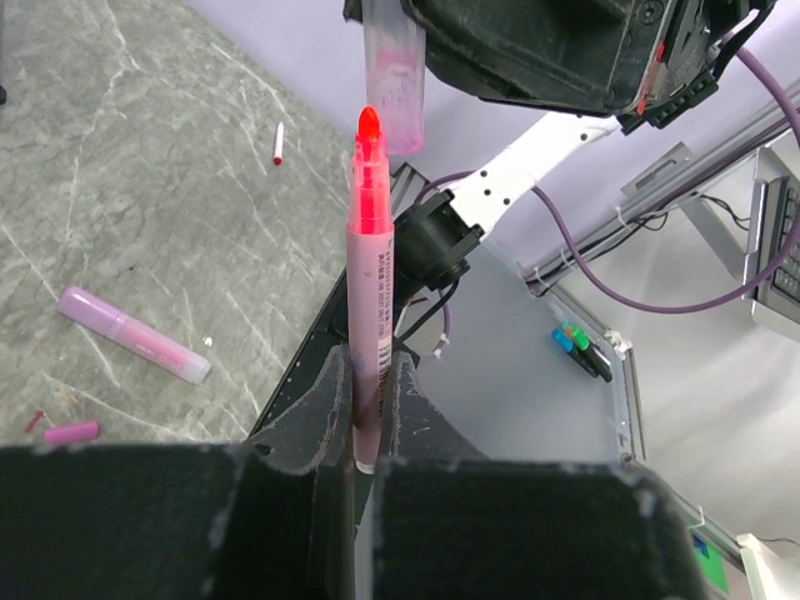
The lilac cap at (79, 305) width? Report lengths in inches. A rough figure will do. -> ~1 inch
